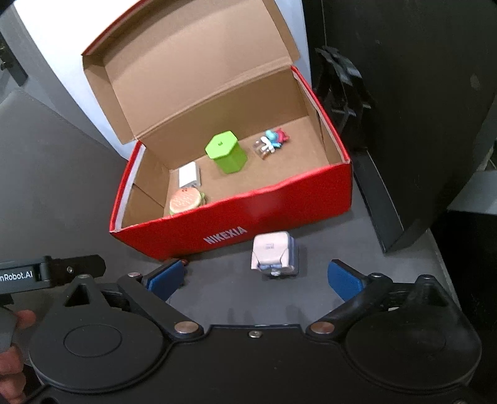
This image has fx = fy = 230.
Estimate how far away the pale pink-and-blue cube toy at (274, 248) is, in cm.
25.0
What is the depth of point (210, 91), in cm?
32.2
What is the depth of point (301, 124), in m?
0.365
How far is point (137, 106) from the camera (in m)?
0.341
